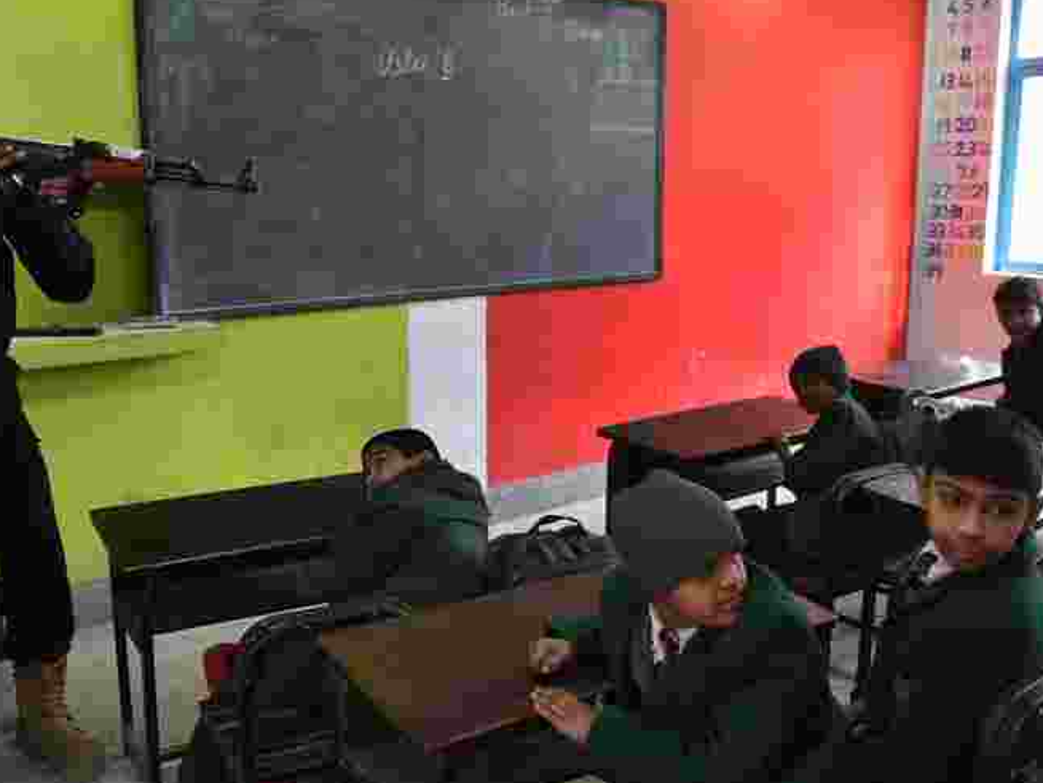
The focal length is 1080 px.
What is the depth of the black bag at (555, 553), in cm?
216.6
